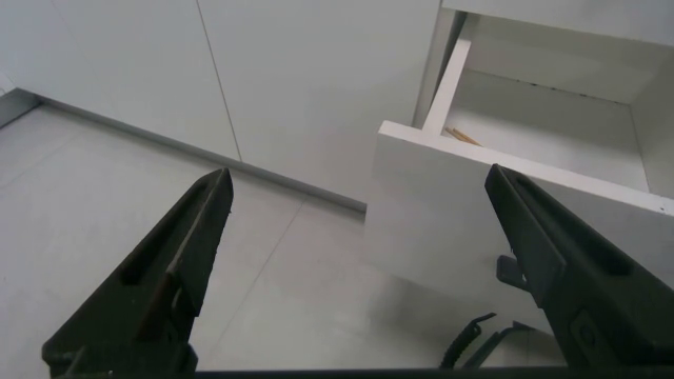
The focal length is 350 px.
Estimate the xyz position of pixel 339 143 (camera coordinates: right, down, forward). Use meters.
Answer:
(0.013, -0.085, 0.670)

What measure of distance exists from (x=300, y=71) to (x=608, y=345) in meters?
0.572

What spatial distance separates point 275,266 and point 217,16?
505 millimetres

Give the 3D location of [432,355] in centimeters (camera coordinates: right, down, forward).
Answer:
(18.9, 31.7, 65.4)

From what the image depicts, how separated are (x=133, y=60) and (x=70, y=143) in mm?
460

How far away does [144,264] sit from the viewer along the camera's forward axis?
0.274ft

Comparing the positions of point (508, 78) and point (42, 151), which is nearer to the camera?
point (508, 78)

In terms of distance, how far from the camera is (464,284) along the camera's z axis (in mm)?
372

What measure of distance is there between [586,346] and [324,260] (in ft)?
2.378

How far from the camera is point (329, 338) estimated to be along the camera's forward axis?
68.4cm

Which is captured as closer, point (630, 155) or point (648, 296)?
point (648, 296)

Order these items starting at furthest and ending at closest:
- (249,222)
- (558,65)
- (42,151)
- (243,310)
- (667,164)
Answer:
(42,151)
(249,222)
(243,310)
(558,65)
(667,164)

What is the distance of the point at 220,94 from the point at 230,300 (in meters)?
0.426

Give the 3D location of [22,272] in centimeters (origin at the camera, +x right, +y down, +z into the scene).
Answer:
(-68.3, 18.8, 76.9)

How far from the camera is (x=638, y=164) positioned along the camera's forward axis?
492 millimetres

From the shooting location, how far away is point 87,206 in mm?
875

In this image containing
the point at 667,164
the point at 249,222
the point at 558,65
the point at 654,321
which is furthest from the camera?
the point at 249,222

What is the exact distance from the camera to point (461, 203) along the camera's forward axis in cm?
29.3

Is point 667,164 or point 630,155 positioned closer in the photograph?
point 667,164

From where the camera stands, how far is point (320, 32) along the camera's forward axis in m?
0.521

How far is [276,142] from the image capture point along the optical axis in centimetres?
73.9

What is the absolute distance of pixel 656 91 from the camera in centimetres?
51.8

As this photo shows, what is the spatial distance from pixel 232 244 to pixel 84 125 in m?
0.642
